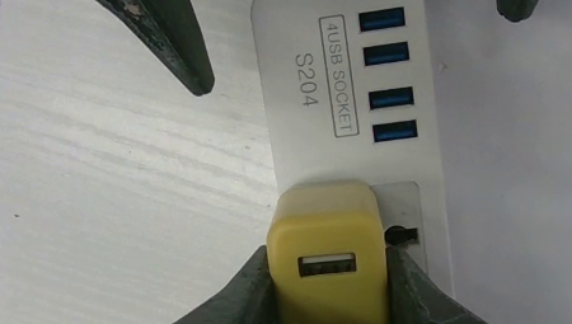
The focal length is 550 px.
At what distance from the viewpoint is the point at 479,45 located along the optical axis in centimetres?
17.6

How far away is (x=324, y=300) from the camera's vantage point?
0.118m

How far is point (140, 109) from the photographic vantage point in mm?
197

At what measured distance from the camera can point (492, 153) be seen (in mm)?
181

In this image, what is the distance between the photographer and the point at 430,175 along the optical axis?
155 mm

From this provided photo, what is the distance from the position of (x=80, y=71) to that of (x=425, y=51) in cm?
11.9

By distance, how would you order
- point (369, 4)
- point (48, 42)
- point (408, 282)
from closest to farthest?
1. point (408, 282)
2. point (369, 4)
3. point (48, 42)

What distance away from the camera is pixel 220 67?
0.625 feet

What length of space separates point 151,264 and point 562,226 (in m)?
0.148

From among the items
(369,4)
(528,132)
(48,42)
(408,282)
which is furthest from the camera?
(48,42)

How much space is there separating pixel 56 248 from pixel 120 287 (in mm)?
27

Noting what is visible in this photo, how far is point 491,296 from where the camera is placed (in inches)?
7.42

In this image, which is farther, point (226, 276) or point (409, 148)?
point (226, 276)

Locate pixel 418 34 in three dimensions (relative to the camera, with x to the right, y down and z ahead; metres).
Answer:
(0.037, -0.035, 0.150)

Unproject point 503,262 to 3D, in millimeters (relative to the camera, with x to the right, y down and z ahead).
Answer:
(77, 35, 186)

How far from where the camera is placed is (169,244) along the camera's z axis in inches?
8.01

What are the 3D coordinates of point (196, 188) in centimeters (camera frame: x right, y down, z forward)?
(-3.1, 1.0, 19.9)

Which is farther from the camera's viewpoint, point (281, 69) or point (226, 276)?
point (226, 276)

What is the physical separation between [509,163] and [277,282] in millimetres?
103

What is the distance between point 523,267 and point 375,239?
0.316 ft

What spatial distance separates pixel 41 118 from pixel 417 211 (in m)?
0.136

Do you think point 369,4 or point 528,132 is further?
point 528,132

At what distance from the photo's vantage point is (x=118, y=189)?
0.666 ft
